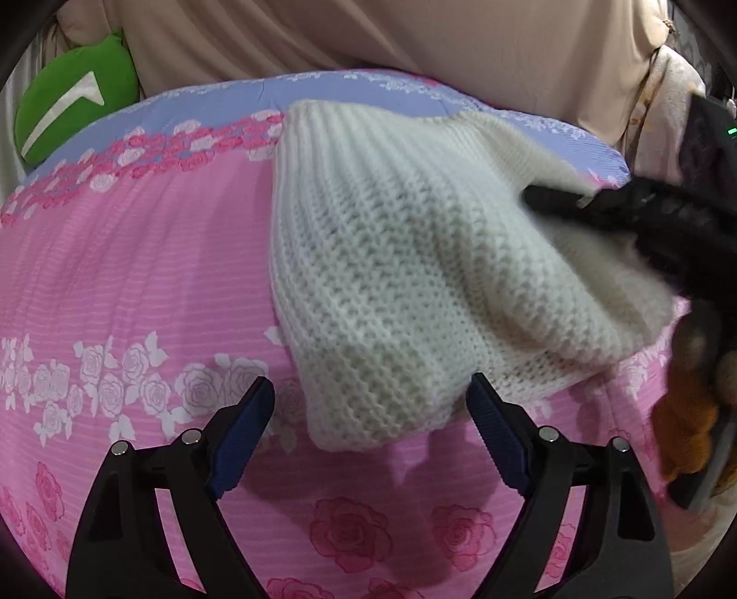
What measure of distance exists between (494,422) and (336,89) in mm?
439

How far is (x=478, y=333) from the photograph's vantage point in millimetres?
114

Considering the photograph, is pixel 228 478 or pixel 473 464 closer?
pixel 228 478

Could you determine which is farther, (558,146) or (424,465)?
(558,146)

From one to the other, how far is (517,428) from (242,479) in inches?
4.41

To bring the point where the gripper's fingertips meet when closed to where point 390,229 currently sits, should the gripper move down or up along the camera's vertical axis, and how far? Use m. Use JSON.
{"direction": "up", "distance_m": 0.063}

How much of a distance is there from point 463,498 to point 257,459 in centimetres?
9.7

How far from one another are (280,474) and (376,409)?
5.5 centimetres

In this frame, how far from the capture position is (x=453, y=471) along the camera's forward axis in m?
0.113

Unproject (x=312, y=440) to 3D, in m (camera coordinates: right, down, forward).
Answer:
(-0.024, 0.062, 0.115)

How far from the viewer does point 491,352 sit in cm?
11.6

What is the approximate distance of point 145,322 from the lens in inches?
5.09

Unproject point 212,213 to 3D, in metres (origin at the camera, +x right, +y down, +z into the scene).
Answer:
(-0.113, -0.065, 0.180)

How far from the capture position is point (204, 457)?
6.3cm

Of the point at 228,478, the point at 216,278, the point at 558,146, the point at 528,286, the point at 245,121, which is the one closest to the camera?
the point at 228,478

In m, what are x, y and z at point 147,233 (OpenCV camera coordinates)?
(-0.163, -0.051, 0.161)

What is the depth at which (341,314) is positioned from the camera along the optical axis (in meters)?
0.109

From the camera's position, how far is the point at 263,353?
0.442 ft

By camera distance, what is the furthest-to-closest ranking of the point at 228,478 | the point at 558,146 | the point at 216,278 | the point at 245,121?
the point at 558,146 → the point at 245,121 → the point at 216,278 → the point at 228,478

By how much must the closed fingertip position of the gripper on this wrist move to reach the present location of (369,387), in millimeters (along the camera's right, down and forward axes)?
(1, -4, -31)

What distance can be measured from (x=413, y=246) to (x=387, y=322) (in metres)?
0.031

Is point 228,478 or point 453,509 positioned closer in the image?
point 228,478

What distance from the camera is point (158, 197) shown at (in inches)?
7.18

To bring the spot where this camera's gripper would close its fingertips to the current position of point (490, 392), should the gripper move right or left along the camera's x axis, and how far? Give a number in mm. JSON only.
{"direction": "right", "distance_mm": 46}

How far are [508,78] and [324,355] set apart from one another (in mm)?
679

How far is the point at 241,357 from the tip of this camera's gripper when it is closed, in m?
0.063

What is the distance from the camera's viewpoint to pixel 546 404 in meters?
0.136
